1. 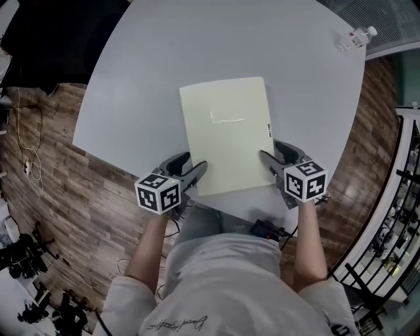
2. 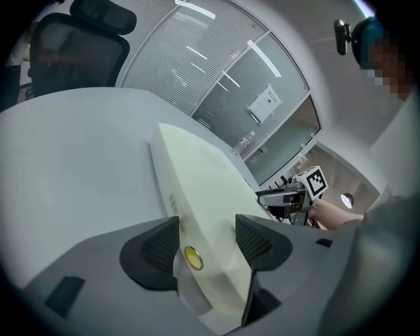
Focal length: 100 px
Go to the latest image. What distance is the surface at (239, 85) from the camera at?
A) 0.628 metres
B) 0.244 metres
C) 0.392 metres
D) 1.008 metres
D) 1.008 metres
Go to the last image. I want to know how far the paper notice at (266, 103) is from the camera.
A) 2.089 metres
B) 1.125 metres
B) 1.125 metres
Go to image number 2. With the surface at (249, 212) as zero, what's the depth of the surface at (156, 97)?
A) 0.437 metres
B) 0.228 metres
A) 0.437 metres
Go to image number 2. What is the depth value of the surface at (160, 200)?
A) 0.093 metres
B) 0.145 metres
B) 0.145 metres
